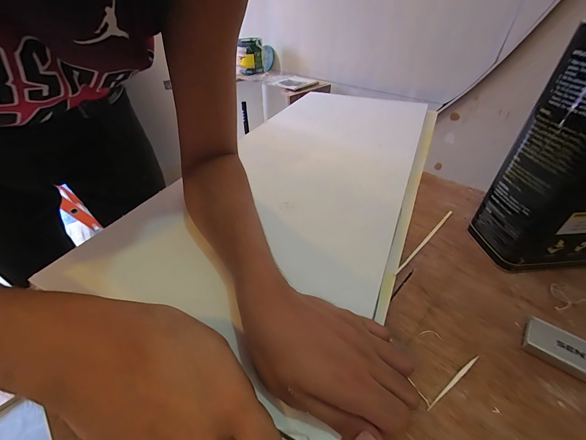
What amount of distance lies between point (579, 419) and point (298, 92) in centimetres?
148.3

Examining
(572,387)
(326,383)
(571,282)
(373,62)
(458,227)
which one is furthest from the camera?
(373,62)

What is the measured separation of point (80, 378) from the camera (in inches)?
5.55

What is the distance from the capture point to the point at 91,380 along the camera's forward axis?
0.141m

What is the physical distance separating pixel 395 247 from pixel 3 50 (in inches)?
16.92

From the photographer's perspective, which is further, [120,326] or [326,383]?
[326,383]

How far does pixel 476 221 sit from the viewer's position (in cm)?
35.4

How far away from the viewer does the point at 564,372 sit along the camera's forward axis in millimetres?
235

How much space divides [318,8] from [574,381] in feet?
5.880

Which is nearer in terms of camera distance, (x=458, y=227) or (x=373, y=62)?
(x=458, y=227)

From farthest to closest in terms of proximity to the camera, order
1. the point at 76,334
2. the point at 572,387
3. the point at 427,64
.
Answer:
the point at 427,64 → the point at 572,387 → the point at 76,334

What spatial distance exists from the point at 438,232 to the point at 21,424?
1.336 metres

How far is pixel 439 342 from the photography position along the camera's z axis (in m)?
0.261

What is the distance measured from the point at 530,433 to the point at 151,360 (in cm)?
28.5

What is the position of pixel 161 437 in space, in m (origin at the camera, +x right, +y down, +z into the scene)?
(-0.072, 0.119, 0.145)

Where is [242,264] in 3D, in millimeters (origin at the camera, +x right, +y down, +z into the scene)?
(-48, 42, 254)

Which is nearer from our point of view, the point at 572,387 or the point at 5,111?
the point at 572,387

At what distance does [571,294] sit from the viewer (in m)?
0.290

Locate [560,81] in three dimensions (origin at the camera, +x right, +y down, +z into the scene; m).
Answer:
(0.246, -0.128, 0.244)

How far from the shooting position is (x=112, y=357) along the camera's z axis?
0.480ft

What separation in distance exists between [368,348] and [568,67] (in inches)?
11.89

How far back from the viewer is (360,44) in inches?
52.20

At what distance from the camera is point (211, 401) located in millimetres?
156
